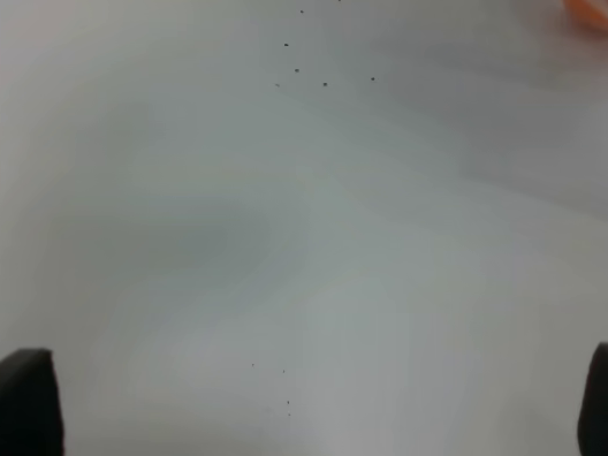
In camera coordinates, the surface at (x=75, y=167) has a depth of 44 cm.
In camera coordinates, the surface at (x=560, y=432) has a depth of 33 cm.
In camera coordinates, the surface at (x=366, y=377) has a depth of 35 cm.
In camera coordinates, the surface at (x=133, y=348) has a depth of 37 cm.
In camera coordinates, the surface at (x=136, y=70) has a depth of 48 cm.
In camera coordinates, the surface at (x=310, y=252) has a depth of 40 cm.
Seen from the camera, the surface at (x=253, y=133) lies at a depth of 45 cm.
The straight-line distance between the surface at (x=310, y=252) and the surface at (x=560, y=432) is 16 cm.
